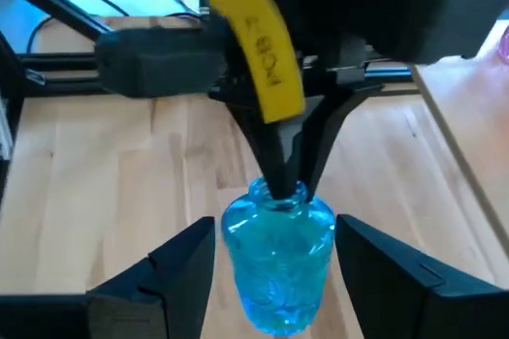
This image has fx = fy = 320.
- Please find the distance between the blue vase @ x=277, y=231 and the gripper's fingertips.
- roughly 6.5 cm
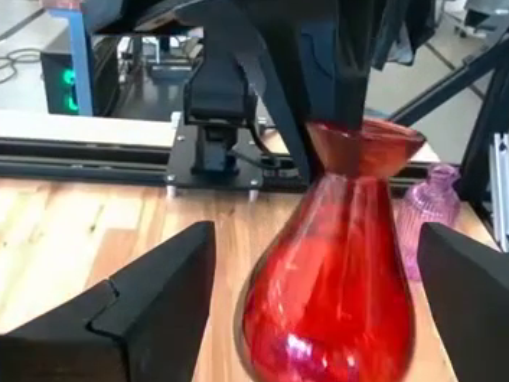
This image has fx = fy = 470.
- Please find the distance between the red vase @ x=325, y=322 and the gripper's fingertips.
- roughly 4.9 cm
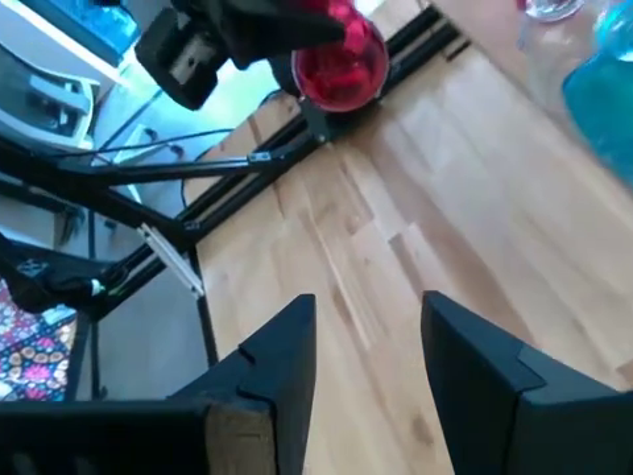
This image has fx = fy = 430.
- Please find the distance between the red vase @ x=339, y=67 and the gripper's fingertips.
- roughly 22.5 cm
